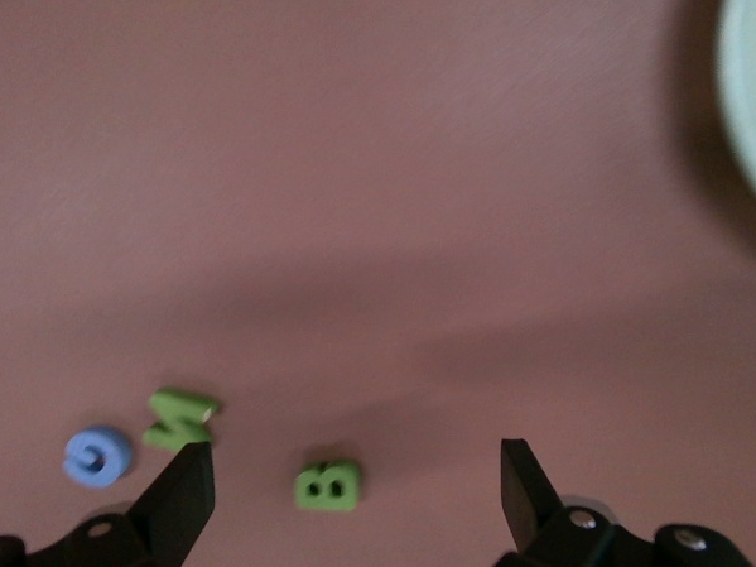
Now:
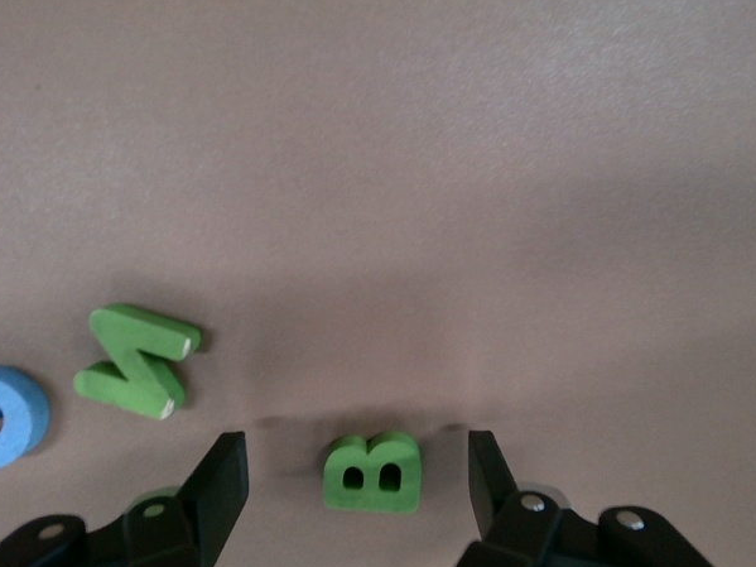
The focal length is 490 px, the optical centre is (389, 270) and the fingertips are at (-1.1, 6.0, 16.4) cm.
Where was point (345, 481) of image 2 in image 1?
[308, 492]
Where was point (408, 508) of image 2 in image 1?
[349, 507]
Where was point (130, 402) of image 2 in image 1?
[176, 447]
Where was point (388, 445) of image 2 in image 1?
[334, 468]
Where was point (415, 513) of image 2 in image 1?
[355, 510]
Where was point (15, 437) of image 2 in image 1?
[113, 468]
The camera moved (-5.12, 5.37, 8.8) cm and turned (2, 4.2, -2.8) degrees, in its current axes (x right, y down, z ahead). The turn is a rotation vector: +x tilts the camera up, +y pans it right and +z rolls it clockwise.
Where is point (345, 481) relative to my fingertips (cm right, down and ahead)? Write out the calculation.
Same point in image 1: (308, 492)
Lens distortion: small
Corrected for the turn = (308, 492) rotated by (-2, -4.2, 2.8) degrees = (257, 511)
Disparity in x = 257 - 345 = -88 px
Pixels from centre = 257 - 389 = -132 px
Depth = (focal length · move right - pixels from centre · move ahead) / disparity = (490 · (-5.12) - (-132) · 8.8) / (-88) = (-2508.8 - (-1161.6)) / (-88) = -1347.2 / (-88) = 15.3 cm
Right of the camera = (x - centre x) · depth / focal length = (345 - 389) · 15.3 / 490 = -1.4 cm
Down from the camera = (y - centre y) · depth / focal length = (481 - 270) · 15.3 / 490 = 6.6 cm
Offset = (right, down, depth) - fingertips = (-1.4, 6.6, 15.3) - (-1.1, 6.0, 16.4) = (-0.3, 0.6, -1.1) cm
Is that point where the fingertips would close? yes
